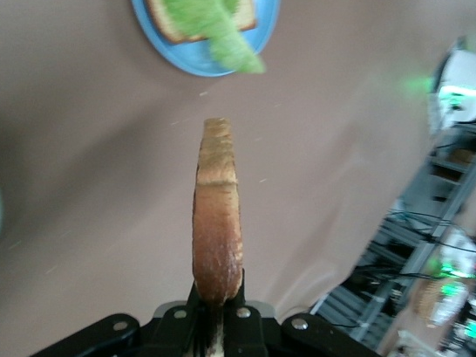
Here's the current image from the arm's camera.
Q1. How wide is the gripped slice at pixel x=217, y=233 where the fingers would close on it (mm)? No need to be exact.
A1. Roughly 18 millimeters

Q2. In this picture, how far from the camera is the gripped slice at pixel x=217, y=233 (mm)? No need to be exact.
A2. Roughly 126 millimeters

